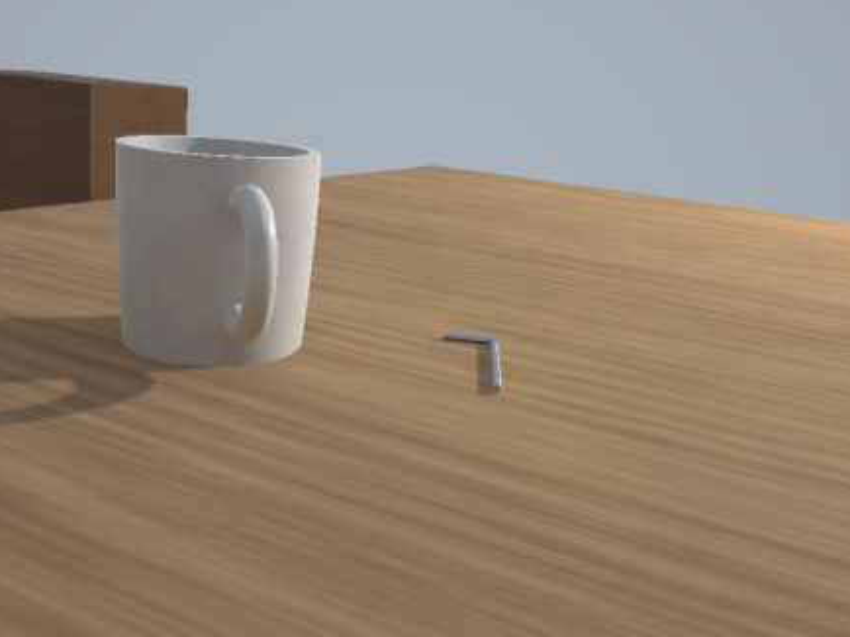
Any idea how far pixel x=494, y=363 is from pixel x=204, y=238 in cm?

11.9cm

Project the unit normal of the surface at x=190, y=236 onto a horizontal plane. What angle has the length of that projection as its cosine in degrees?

2°

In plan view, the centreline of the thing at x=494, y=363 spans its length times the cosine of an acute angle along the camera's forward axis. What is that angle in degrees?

1°

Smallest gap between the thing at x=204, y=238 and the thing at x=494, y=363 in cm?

6.0cm

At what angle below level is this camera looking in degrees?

15°

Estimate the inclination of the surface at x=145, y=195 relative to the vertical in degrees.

1°

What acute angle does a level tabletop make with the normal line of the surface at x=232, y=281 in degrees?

3°

